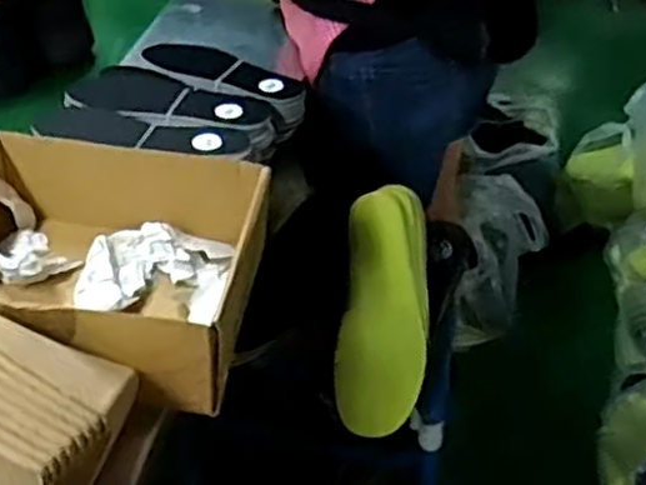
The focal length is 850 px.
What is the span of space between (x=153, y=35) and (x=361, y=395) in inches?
22.99

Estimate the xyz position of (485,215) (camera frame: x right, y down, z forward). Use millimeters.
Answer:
(329, -55, 1749)

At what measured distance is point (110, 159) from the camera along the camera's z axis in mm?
791

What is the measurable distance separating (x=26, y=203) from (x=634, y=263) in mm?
1269

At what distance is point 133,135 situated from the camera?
803 mm

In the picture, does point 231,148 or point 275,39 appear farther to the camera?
point 275,39

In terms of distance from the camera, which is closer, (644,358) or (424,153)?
(424,153)

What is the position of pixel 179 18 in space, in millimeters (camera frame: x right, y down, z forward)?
(-207, -323, 1220)

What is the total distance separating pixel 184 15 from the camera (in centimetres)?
124.7

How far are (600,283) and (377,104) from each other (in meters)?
1.01

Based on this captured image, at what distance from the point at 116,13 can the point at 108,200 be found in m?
1.91

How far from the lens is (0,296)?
29.17 inches

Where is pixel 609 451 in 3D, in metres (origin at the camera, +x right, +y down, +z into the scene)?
(0.474, 0.347, 1.438)

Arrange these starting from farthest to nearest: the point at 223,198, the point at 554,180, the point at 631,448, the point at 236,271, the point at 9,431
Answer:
the point at 554,180
the point at 631,448
the point at 223,198
the point at 236,271
the point at 9,431

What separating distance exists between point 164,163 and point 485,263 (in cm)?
98.7

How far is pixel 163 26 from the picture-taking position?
1183 millimetres

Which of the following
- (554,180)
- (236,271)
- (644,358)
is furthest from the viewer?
(554,180)

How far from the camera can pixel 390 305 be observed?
0.99 meters

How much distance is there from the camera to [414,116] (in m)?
1.11

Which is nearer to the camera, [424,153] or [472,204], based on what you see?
[424,153]

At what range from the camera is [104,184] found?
2.643 ft

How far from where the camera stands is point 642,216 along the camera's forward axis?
1772 millimetres

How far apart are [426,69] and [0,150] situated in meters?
0.54
